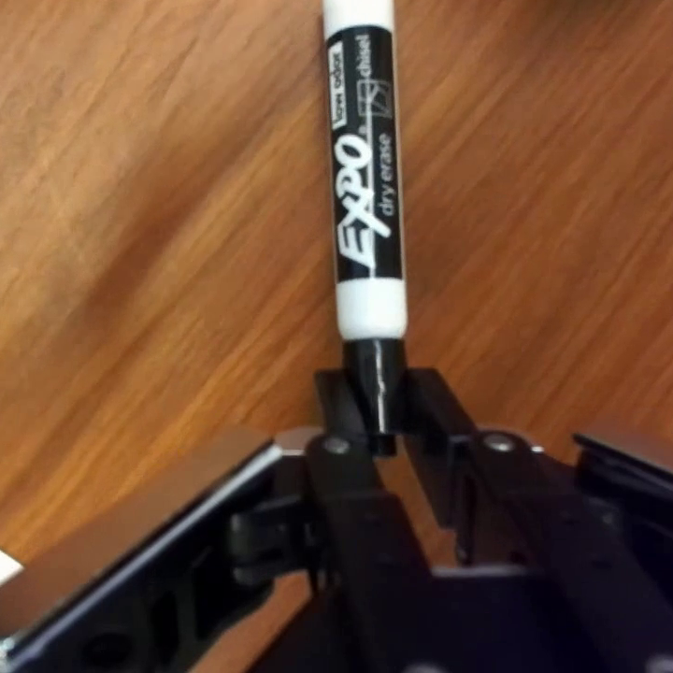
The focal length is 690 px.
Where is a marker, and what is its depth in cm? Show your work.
Pixel: (361, 52)
Endpoints: (334, 227), (401, 224)
Size in the image = √((401 - 334)² + (227 - 224)²) = 67 px
Actual size ≈ 1.6 cm
Distance = focal length × actual size / size in the image = 690 × 1.6 / 67 = 16.5 cm
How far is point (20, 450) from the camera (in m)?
0.205
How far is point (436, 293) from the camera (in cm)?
19.7
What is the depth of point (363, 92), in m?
0.166
